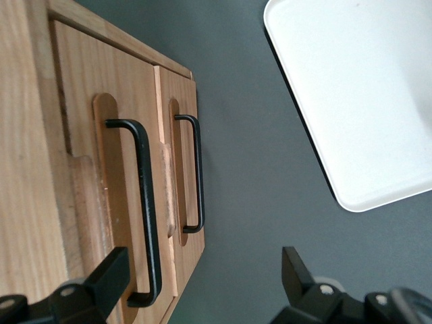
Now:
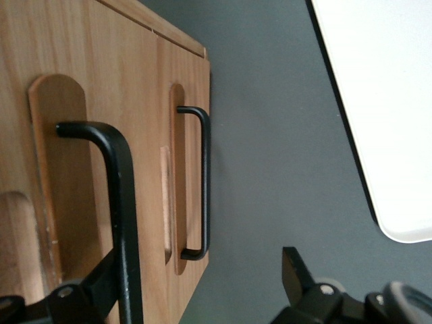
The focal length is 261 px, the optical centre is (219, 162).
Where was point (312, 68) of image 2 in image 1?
[274, 82]
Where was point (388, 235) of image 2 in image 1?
[345, 208]
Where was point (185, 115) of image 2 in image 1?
[180, 122]
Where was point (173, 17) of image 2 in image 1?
[164, 49]
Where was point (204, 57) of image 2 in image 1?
[190, 78]
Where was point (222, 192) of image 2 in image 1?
[212, 186]
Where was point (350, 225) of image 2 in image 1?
[316, 203]
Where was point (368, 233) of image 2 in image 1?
[331, 208]
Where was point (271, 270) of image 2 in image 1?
[257, 248]
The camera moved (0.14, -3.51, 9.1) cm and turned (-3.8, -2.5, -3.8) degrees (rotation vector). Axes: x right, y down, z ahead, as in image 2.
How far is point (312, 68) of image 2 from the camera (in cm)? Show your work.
Match in image 1: (274, 82)
Lens distortion: small
With the camera's turn undone = (274, 82) rotated by (3.8, 2.5, 3.8) degrees = (293, 66)
Parallax in x = 293 − 312 = -19 px
Pixels from centre = 293 − 219 = 74 px
Depth = (focal length × move right − pixels from centre × move ahead) / parallax = (261 × 0.14 − 74 × 9.1) / (-19) = (36.54 − 673.4) / (-19) = -636.86 / (-19) = 33.5 cm
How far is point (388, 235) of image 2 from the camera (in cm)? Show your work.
Match in image 1: (345, 208)
Lens distortion: small
With the camera's turn undone = (345, 208) rotated by (3.8, 2.5, 3.8) degrees = (355, 200)
Parallax in y = 200 − 235 = -35 px
Pixels from centre = 200 − 162 = 38 px
Depth = (focal length × move down − pixels from centre × move ahead) / parallax = (261 × (-3.51) − 38 × 9.1) / (-35) = (-916.11 − 345.8) / (-35) = -1261.91 / (-35) = 36.1 cm
